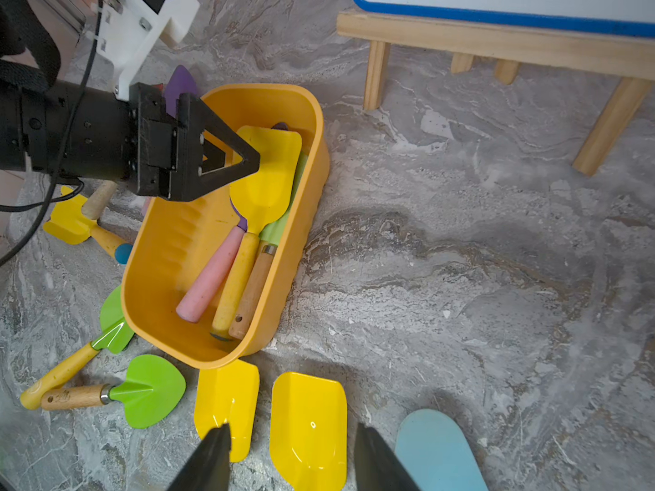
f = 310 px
The distance between the lens and the yellow shovel at [310, 416] is 261 mm.
Relative to the end effector, the yellow shovel at [310, 416] falls on the right.
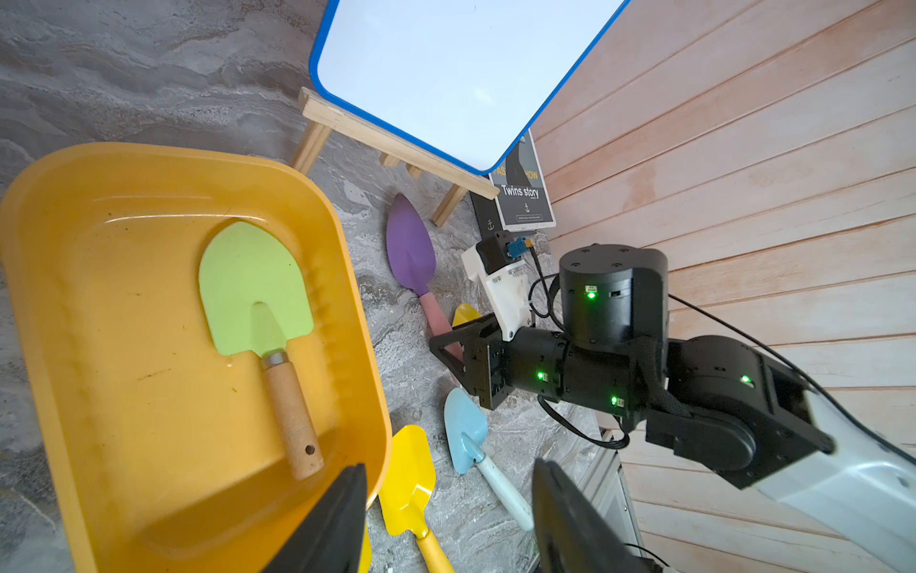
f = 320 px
The distance between the lens and the purple-bladed shovel is 376 mm.
Relative to the end effector, the purple-bladed shovel falls on the left.
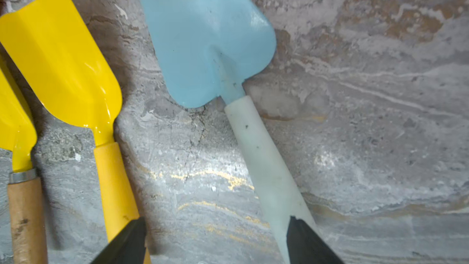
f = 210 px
The distance between the lens and the wooden handle at [25, 198] is 183 mm.
Relative to the end effector, the wooden handle at [25, 198] falls on the left.
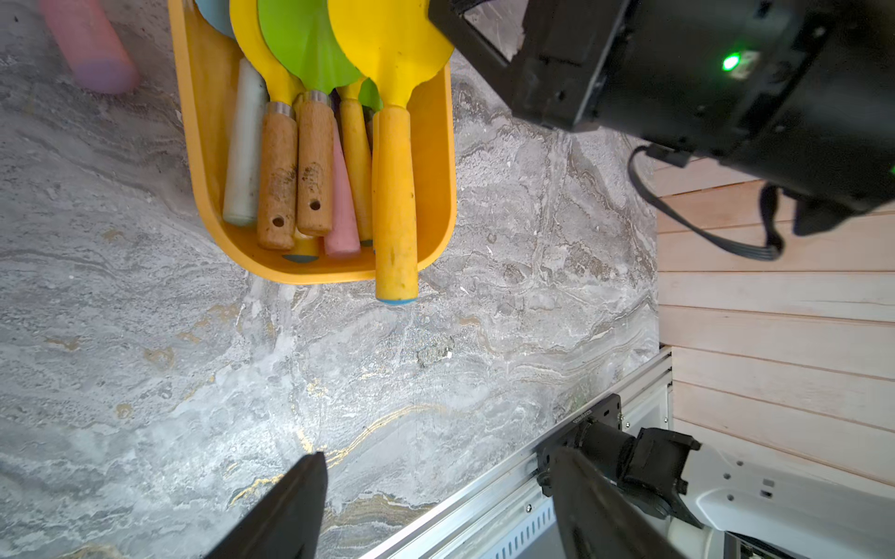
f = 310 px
The distance between the lens and the pink handle at [98, 59] is 155 mm.
Relative to the end effector, the pink handle at [98, 59] falls on the left.
